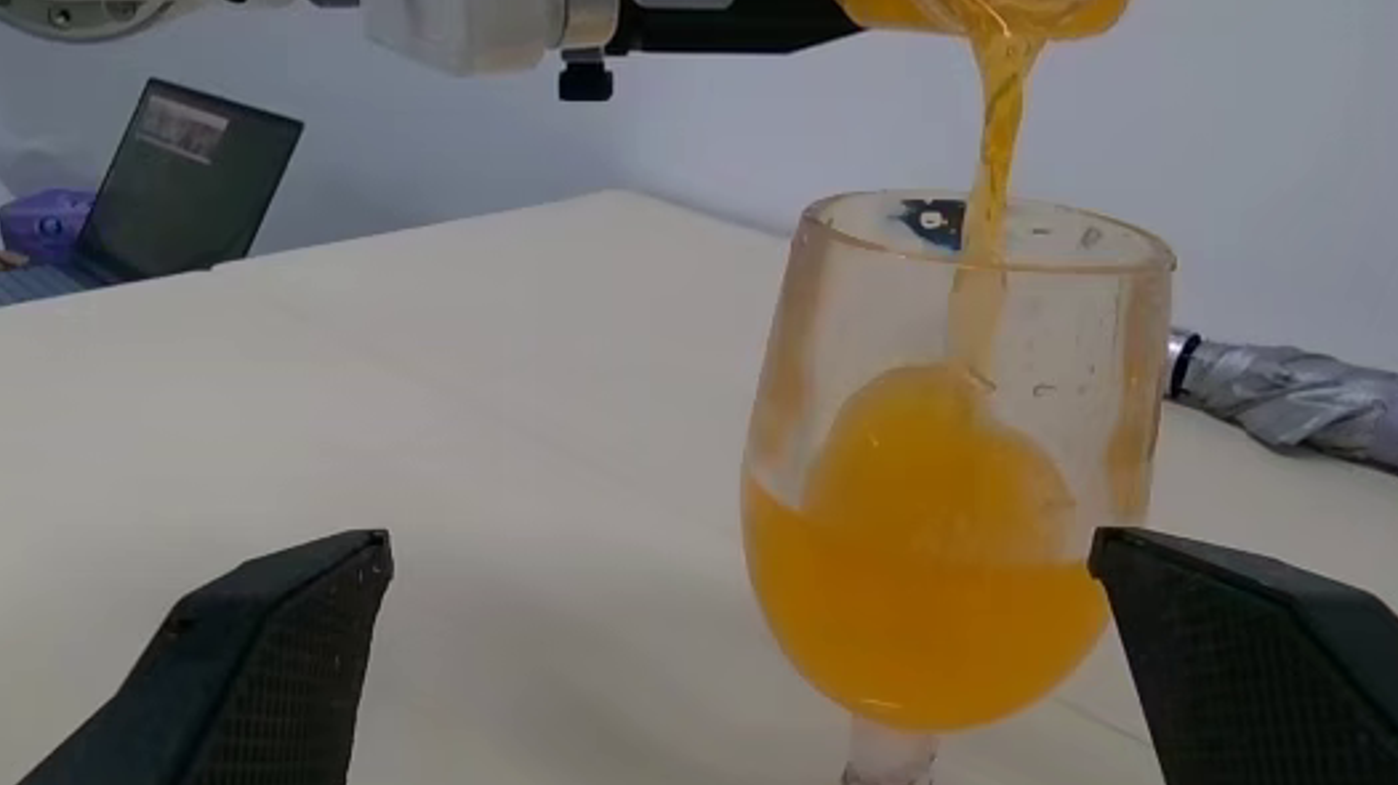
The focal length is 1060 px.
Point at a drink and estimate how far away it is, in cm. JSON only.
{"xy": [925, 594], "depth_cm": 16.1}
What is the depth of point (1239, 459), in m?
0.510
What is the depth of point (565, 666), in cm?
34.0
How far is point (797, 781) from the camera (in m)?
0.299
